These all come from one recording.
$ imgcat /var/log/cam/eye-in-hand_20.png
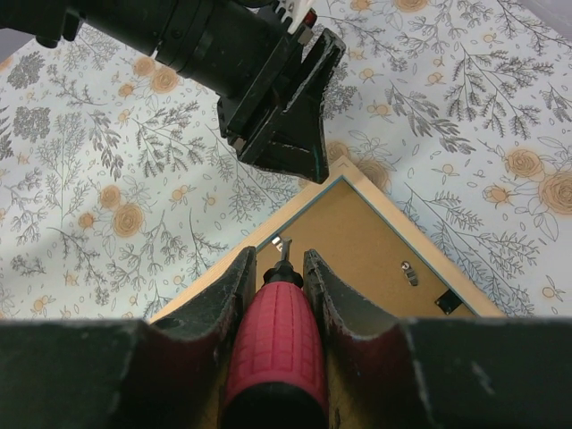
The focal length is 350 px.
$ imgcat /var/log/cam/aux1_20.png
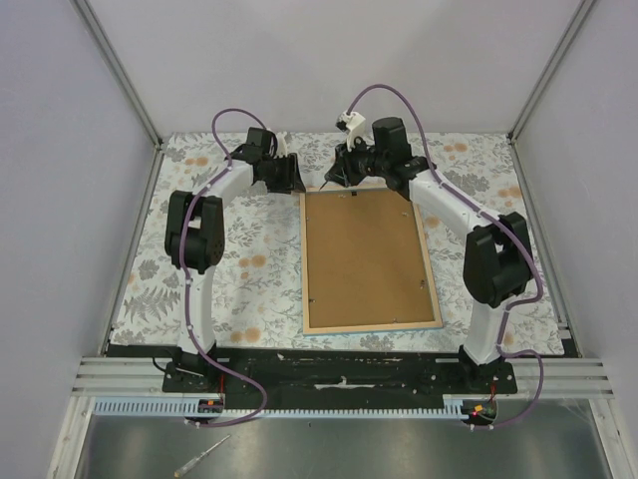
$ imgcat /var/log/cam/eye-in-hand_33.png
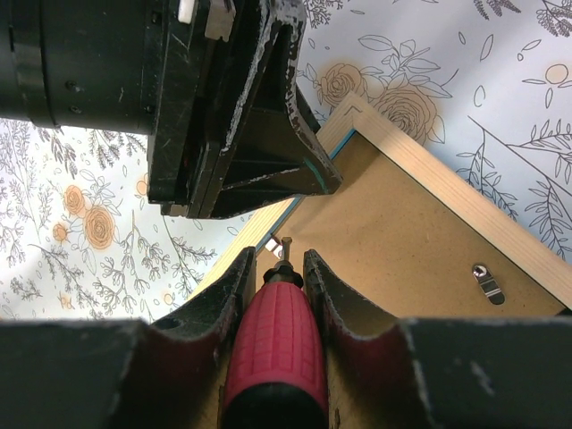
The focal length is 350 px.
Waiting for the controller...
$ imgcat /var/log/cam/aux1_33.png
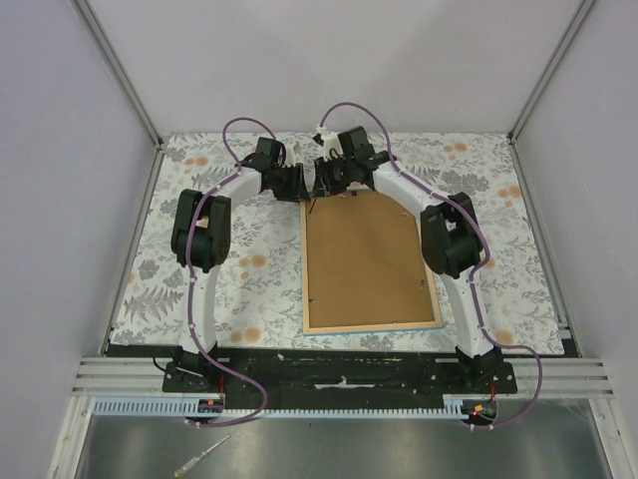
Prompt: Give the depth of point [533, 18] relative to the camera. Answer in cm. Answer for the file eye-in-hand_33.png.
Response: Approx. 17.2 centimeters

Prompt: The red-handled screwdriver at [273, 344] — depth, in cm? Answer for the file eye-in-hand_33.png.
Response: Approx. 8.5 centimeters

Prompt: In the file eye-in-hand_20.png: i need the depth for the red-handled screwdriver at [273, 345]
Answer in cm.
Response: Approx. 8.5 centimeters

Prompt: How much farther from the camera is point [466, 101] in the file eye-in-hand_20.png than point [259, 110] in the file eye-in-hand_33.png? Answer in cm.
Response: 21.6 centimeters

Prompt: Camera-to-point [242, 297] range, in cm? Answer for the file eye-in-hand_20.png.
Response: Approx. 9.8 centimeters

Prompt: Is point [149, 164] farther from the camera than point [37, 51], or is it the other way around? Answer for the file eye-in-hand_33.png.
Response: Point [149, 164]

